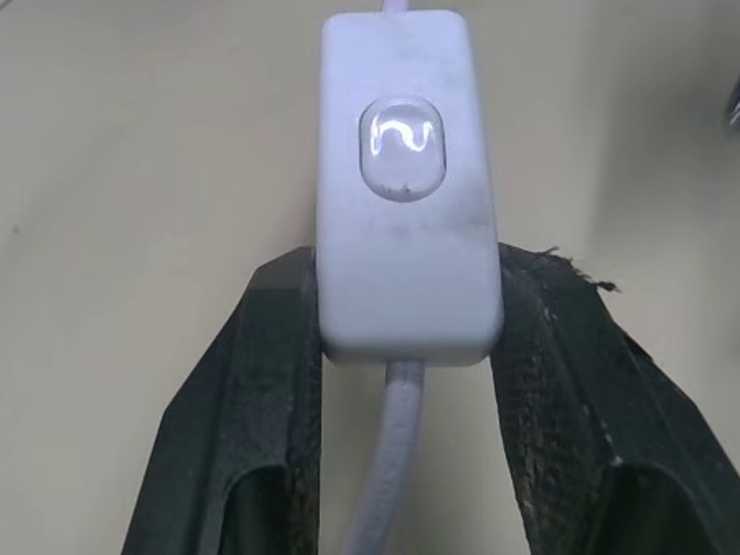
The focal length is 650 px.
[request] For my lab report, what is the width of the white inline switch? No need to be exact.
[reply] about 1 in
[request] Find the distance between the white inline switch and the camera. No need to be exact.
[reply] about 3 in
